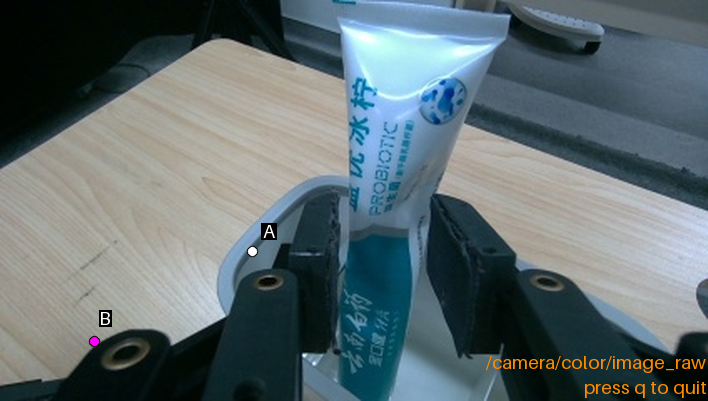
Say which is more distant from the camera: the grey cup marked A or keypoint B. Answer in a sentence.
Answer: Keypoint B is deeper.
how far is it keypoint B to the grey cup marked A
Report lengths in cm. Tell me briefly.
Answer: Best guess: 16.3 centimeters.
